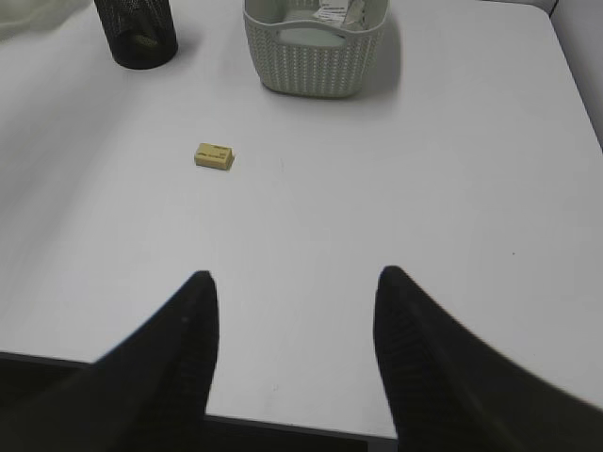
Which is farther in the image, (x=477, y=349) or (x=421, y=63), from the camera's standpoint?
(x=421, y=63)

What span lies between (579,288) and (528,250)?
0.047 m

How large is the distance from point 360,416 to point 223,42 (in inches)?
17.86

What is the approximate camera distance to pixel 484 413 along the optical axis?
0.062 m

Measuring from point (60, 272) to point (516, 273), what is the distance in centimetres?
36.8

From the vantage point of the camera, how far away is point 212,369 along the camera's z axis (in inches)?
4.45

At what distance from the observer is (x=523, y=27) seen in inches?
23.54

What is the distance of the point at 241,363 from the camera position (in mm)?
330

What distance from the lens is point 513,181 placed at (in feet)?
1.442

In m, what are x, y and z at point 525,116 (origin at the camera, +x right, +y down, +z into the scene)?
(0.236, -0.099, 0.496)

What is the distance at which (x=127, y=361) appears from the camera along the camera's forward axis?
0.257 ft

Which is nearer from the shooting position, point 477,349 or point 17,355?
point 477,349

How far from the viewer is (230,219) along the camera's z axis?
408 millimetres

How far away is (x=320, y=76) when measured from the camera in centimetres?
48.2

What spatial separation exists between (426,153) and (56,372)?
1.208 feet

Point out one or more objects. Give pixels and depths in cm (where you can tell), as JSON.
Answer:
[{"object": "basket", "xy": [317, 57], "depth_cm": 46.1}, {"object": "waste paper", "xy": [338, 10]}]

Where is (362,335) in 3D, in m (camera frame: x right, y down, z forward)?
(0.044, 0.094, 0.344)

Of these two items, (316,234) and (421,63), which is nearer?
(316,234)
